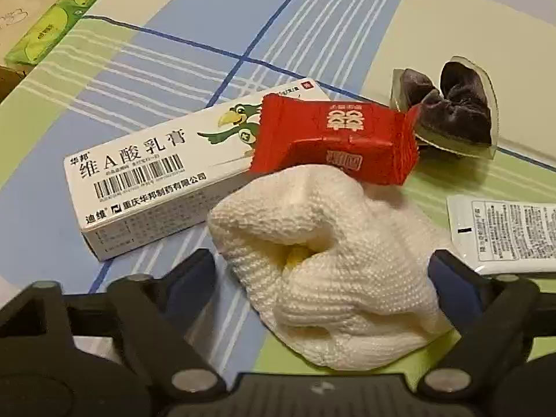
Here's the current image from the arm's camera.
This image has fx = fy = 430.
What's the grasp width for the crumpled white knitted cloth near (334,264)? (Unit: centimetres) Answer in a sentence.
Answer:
The real width of the crumpled white knitted cloth near (334,264) is roughly 7.2 cm.
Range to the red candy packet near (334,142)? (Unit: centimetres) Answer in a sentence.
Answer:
From the lens, the red candy packet near (334,142) is about 15.2 cm away.
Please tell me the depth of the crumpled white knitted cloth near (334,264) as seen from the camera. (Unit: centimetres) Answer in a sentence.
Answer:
The range from the camera to the crumpled white knitted cloth near (334,264) is 12.9 cm.
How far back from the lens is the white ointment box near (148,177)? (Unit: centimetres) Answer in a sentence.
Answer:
The depth of the white ointment box near (148,177) is 16.0 cm.
